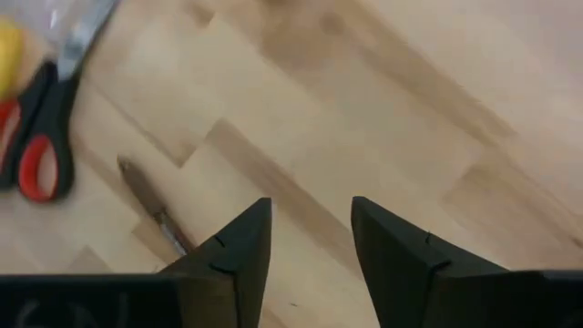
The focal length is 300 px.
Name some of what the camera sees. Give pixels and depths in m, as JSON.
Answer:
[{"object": "pen", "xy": [153, 209], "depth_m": 0.193}]

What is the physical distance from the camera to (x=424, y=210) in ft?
0.55

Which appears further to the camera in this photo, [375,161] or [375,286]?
[375,161]

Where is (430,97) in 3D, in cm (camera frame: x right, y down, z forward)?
(7.8, -3.7, 16.4)

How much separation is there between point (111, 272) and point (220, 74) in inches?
6.07

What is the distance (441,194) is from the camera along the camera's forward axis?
167 millimetres

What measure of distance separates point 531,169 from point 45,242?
31.4cm

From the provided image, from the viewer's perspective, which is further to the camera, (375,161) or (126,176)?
(126,176)

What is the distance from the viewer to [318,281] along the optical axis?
7.13 inches

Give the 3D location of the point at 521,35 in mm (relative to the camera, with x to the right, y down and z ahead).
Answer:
(122, -68, 155)

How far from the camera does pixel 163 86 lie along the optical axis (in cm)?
18.8

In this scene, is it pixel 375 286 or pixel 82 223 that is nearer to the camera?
pixel 375 286

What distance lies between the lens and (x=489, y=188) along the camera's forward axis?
162 mm

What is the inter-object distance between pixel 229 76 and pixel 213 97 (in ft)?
0.05

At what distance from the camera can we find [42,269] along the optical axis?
0.21 metres

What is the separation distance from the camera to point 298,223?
0.18 m

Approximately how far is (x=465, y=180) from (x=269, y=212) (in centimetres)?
12.6

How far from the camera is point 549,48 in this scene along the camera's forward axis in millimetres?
154
